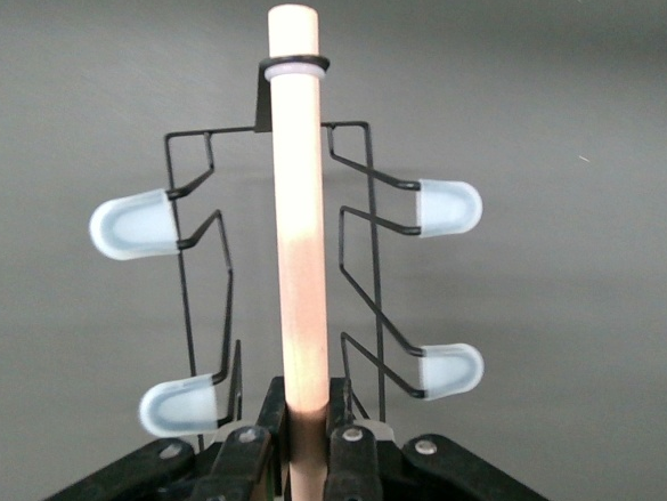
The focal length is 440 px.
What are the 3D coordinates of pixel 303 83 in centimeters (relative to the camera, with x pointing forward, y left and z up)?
(12.1, 0.8, 4.5)

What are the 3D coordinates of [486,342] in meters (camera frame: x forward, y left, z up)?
(0.476, -0.166, -0.100)

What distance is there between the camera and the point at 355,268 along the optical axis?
45.9 centimetres

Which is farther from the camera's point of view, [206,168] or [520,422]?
[520,422]

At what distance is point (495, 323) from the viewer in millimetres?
473

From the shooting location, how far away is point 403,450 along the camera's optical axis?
113 millimetres

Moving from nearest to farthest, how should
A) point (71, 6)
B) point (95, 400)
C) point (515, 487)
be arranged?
point (515, 487) < point (71, 6) < point (95, 400)

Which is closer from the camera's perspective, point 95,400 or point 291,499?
point 291,499

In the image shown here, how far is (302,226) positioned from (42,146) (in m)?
0.421

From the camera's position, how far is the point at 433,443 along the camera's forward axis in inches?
4.34

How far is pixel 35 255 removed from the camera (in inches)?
17.57

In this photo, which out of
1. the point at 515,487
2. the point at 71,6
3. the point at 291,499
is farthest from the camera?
the point at 71,6

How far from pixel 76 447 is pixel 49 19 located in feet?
1.425

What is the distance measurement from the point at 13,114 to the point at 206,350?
11.64 inches

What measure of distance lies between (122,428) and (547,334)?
474mm

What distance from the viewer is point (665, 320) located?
478mm

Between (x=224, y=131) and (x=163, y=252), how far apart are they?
0.322 meters

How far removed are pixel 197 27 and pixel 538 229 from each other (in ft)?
1.291

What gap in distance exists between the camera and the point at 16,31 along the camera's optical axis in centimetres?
41.4

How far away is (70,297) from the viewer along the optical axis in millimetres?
454

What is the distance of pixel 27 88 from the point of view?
0.422m

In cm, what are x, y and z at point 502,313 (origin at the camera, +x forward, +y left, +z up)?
(47.1, -18.2, -6.8)

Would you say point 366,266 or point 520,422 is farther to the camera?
point 520,422
